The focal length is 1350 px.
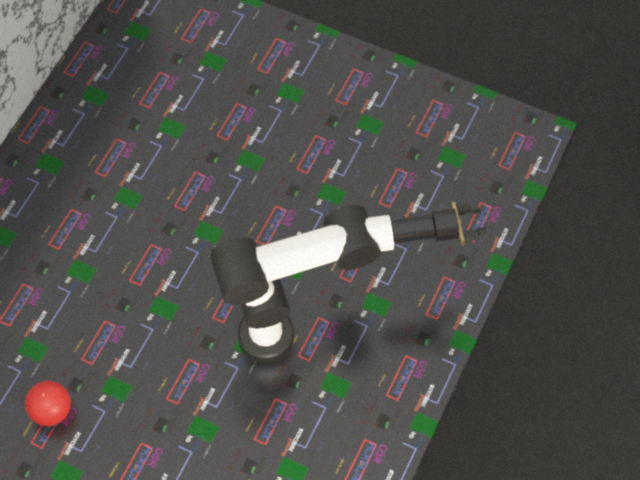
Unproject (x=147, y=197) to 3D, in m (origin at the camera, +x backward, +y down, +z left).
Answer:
(-2.708, -0.085, 0.346)

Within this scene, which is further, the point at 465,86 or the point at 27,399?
the point at 465,86

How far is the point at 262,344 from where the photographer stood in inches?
98.97

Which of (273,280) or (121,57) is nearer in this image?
(273,280)

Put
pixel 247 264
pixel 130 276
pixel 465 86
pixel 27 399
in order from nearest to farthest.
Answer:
pixel 247 264, pixel 27 399, pixel 130 276, pixel 465 86

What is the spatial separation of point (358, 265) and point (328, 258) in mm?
78

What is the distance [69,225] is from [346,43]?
705mm

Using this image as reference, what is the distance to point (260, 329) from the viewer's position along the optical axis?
245.2cm

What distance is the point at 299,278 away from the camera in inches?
103.20

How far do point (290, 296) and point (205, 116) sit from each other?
1.475 ft

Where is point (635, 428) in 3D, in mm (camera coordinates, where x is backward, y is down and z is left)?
(-3106, 434, -726)

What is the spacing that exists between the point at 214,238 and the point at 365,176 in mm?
331

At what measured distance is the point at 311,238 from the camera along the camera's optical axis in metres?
2.330

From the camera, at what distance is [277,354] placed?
2514 millimetres

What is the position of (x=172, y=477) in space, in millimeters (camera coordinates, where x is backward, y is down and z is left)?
(-2440, 429, 267)

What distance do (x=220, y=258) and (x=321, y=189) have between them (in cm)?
49.9

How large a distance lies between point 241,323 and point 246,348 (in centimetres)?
5.2

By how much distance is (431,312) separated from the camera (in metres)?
2.585

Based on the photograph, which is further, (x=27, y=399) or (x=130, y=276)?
(x=130, y=276)

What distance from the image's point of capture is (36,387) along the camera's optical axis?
2450 millimetres

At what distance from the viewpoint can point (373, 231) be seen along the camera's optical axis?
2367mm

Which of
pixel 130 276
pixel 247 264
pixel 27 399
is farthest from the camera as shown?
pixel 130 276

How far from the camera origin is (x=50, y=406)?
7.973 ft
